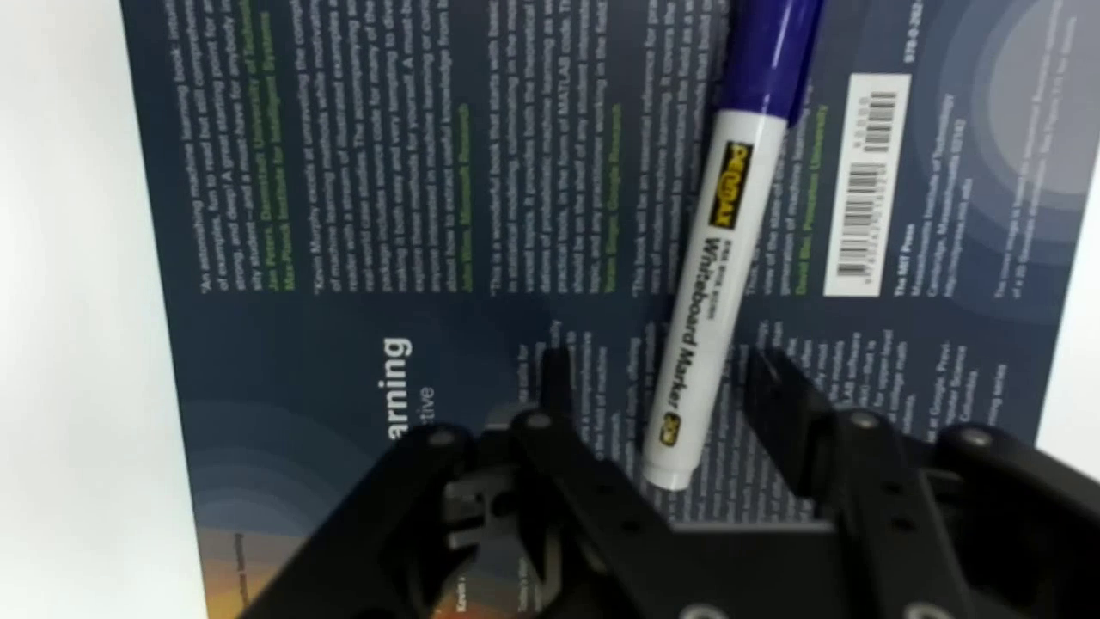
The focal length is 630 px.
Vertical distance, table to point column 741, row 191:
1.5 cm
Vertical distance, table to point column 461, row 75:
0.0 cm
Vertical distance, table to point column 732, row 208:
1.5 cm
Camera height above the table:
16.0 cm
